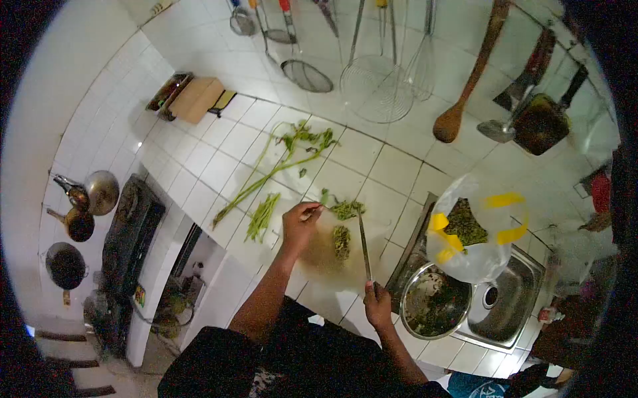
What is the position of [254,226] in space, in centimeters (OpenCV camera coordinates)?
(-20.1, 10.3, 67.4)

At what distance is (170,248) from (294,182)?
881mm

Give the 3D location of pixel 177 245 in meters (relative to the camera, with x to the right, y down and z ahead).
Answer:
(-0.793, 0.289, 0.984)

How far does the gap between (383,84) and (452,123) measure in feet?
0.654

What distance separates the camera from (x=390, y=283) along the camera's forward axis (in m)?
0.544

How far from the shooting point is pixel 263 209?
26.97 inches

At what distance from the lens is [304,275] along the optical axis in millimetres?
592

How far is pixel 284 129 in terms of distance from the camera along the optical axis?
0.776 m

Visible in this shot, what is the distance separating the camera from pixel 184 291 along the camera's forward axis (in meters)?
1.186

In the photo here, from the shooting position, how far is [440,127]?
43.6cm

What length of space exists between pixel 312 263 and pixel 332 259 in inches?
2.46

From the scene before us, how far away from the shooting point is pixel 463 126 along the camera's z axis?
1.208 ft

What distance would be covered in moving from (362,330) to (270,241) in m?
0.414

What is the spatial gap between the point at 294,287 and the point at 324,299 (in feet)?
0.326

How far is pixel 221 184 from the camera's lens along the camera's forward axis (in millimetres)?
749

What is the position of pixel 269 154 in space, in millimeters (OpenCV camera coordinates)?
(-164, -157, 751)

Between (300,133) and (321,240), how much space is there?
41.0 centimetres

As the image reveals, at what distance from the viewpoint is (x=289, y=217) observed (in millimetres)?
500
